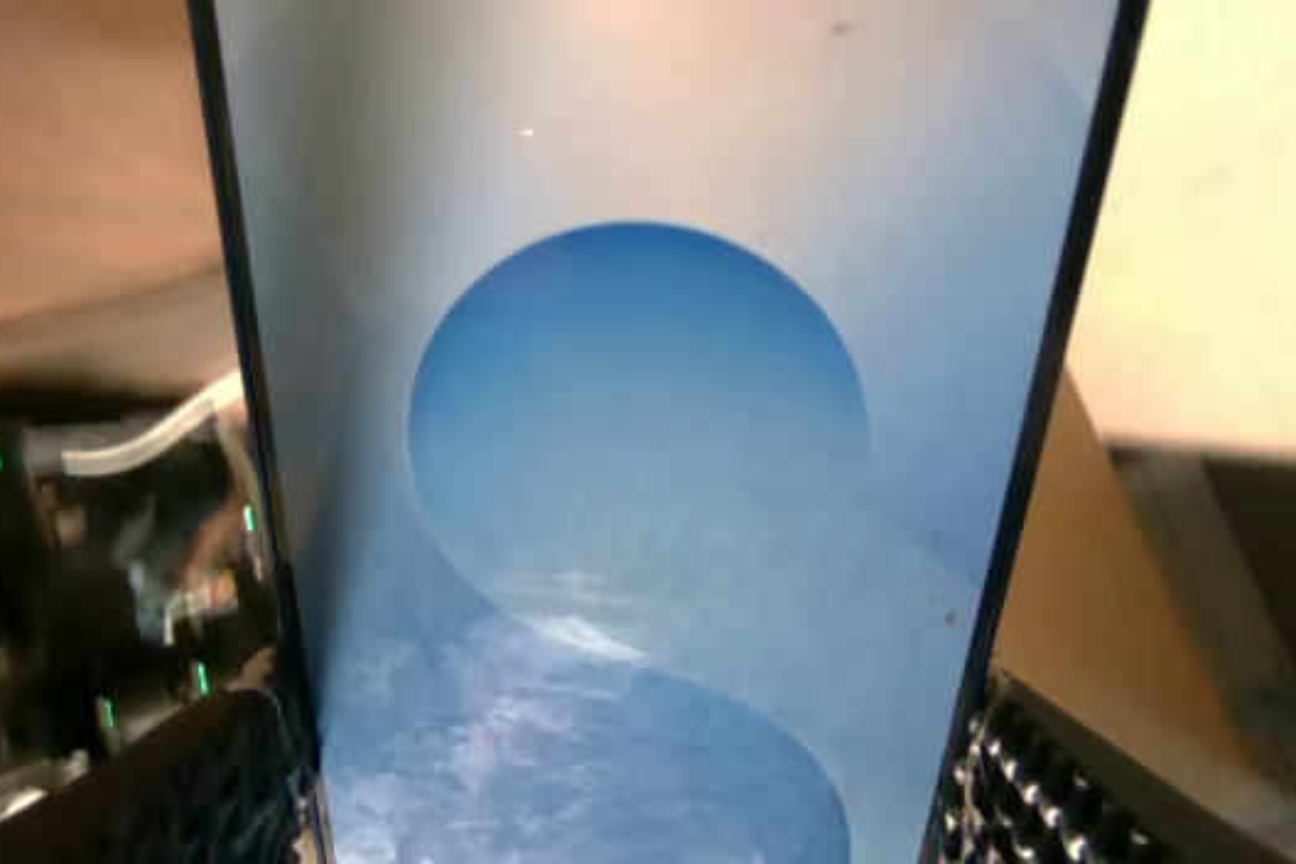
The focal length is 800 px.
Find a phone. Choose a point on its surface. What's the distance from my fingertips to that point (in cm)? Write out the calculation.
Where the fingertips would meet: at (629, 705), depth ≈ 9.5 cm
Phone: at (661, 224), depth ≈ 7.2 cm
Ahead = object depth - fingertip depth = 7.2 - 9.5 = -2.3 cm
Right of the fingertips ≈ 0.3 cm
Down from the fingertips ≈ -5.2 cm
Distance = √(ahead² + right² + down²) = √((-2.3)² + 0.3² + (-5.2)²) = 5.7 cm
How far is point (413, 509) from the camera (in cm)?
8.2
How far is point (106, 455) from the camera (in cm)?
50.5
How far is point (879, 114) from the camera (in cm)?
6.8
